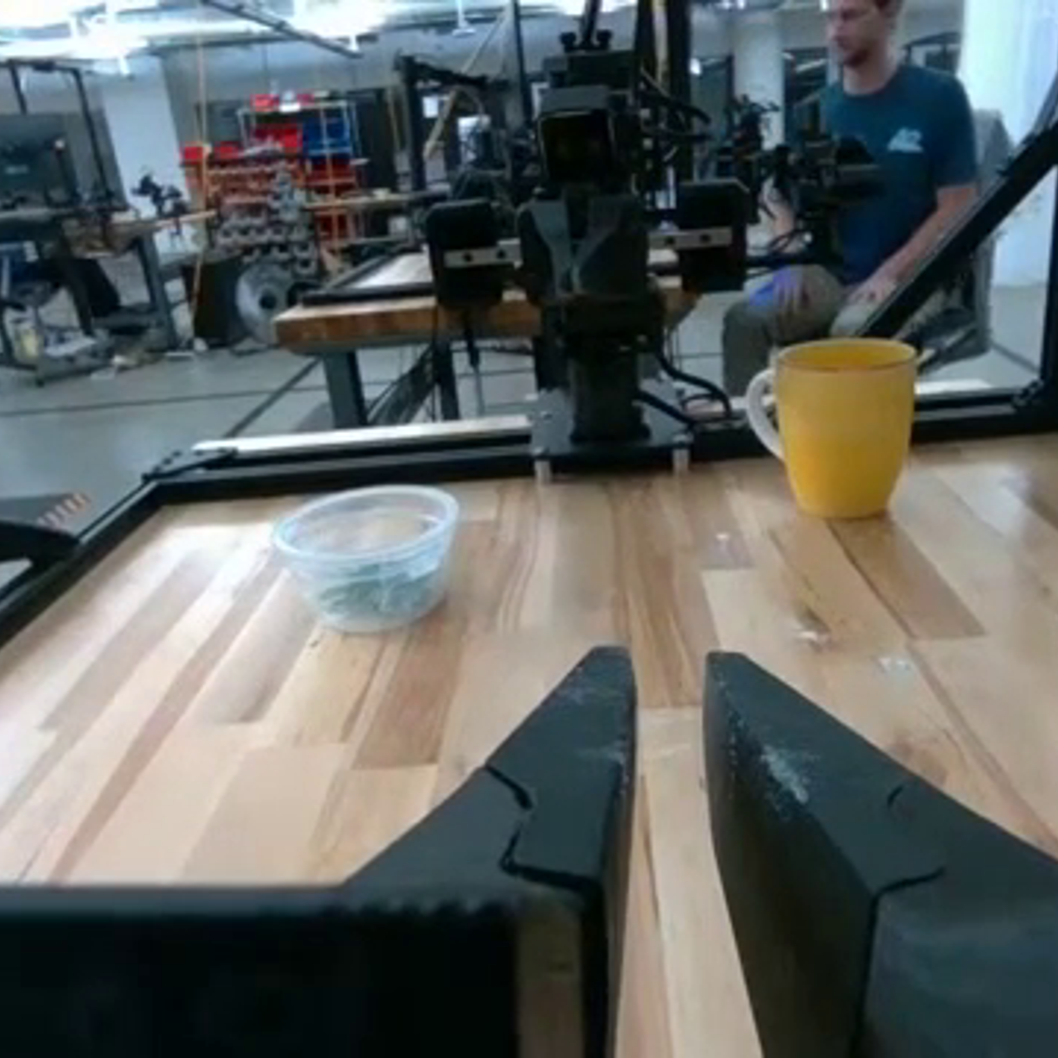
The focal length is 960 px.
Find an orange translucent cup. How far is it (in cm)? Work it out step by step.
Location: (839, 421)
Edge pixels: (833, 339), (833, 518)
Span in the image = 518 − 339 = 179 px
Real span ≈ 11.7 cm
Depth = focal length × real span ÷ span in the image = 960 × 11.7 ÷ 179 = 62.7 cm
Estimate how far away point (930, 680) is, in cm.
43.6
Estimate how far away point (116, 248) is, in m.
4.668
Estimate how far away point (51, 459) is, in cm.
363.1
